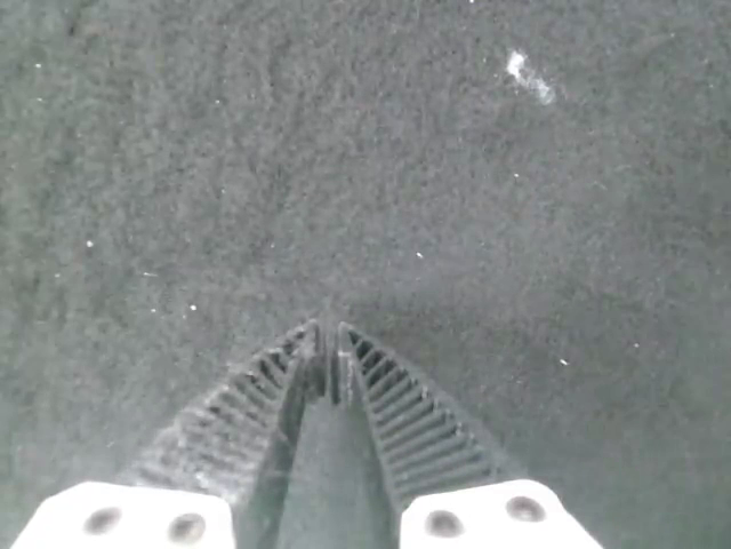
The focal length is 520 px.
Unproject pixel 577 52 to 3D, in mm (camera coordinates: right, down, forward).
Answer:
(56, -55, 134)

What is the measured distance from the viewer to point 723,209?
0.132 meters

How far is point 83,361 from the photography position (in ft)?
0.432

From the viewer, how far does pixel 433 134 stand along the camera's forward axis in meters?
0.133

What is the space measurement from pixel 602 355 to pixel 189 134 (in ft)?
0.391

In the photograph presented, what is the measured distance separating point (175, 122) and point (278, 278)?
0.049 metres

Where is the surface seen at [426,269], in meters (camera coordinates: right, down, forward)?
(0.017, 0.001, 0.131)

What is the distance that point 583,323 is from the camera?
0.425ft

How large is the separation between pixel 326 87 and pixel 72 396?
10.2 centimetres

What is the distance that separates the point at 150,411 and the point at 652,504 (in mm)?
128

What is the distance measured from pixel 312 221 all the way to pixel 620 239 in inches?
3.06

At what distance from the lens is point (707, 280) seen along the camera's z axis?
130 millimetres

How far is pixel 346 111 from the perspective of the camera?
13.5 cm

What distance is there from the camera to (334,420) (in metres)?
0.130

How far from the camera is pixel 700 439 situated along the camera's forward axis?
0.424ft

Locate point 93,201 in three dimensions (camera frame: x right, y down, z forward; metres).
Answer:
(-0.069, -0.017, 0.134)

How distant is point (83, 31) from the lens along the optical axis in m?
0.138

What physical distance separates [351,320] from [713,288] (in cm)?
9.1
